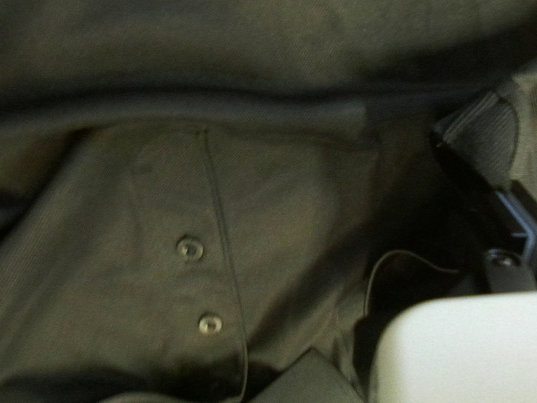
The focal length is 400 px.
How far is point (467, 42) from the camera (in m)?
0.175
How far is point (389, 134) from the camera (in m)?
0.185
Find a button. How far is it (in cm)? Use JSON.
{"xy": [190, 246], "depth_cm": 18.6}
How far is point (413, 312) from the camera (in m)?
0.077
